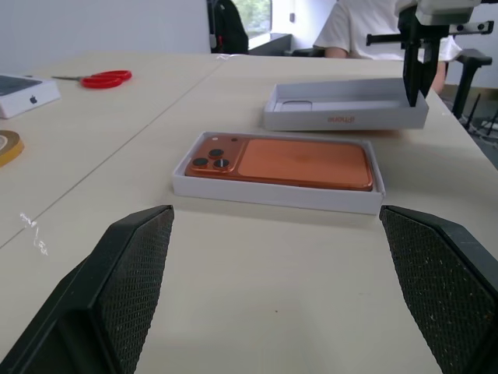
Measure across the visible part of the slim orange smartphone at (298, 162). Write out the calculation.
Actual size ≈ 15.5 cm
Edges: (195, 153), (370, 169)
Apparent size = √((370 − 195)² + (169 − 153)²) = 176 px
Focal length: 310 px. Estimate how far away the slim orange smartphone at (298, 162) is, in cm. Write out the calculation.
Depth = focal length × actual size / apparent size = 310 × 15.5 / 176 = 27.3 cm
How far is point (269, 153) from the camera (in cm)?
28.5
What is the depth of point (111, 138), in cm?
36.3
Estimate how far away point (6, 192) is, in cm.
27.7
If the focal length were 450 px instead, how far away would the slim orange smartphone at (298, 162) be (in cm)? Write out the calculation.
Depth = focal length × actual size / apparent size = 450 × 15.5 / 176 = 39.6 cm
